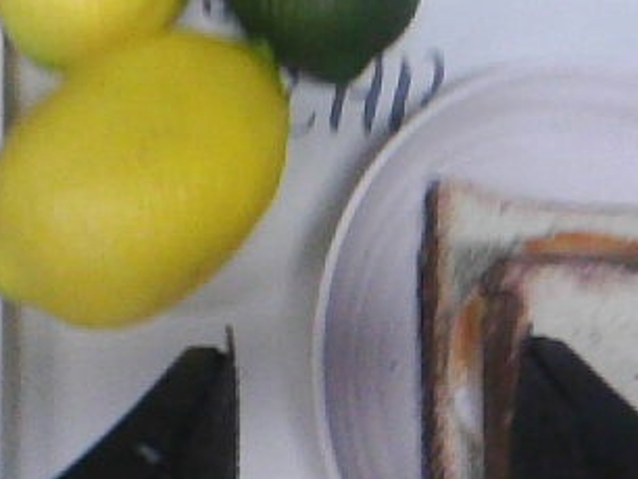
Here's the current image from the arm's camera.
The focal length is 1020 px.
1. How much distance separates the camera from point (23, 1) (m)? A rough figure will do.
Its depth is about 0.26 m.
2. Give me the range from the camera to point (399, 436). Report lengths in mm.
Point (399, 436) sits about 311 mm away.
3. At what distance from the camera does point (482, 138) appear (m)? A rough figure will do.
Approximately 0.34 m.
